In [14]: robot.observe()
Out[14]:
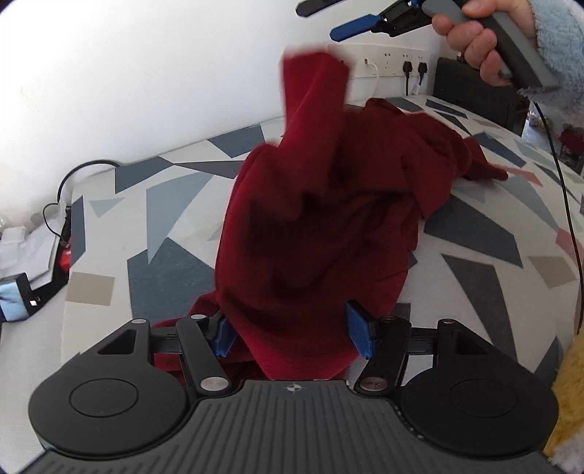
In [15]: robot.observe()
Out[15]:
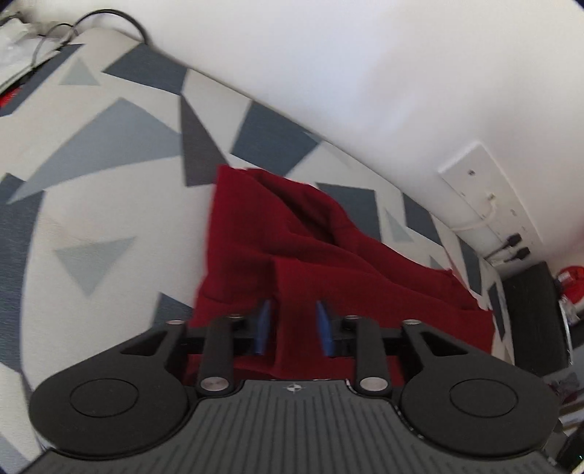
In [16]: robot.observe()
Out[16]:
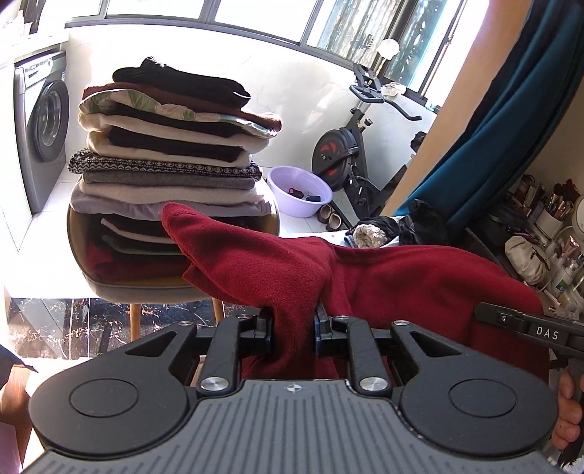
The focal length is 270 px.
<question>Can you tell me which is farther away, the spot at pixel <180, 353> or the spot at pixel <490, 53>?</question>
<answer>the spot at pixel <490, 53></answer>
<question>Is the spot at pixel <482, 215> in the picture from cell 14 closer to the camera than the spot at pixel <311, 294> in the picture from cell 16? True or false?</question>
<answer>false</answer>
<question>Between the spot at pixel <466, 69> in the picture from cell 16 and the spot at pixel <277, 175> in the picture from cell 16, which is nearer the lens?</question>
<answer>the spot at pixel <466, 69> in the picture from cell 16</answer>
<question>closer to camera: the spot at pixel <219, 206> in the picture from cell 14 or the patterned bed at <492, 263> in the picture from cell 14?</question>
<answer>the patterned bed at <492, 263> in the picture from cell 14</answer>
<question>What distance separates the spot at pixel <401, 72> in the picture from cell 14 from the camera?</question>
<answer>621 millimetres</answer>
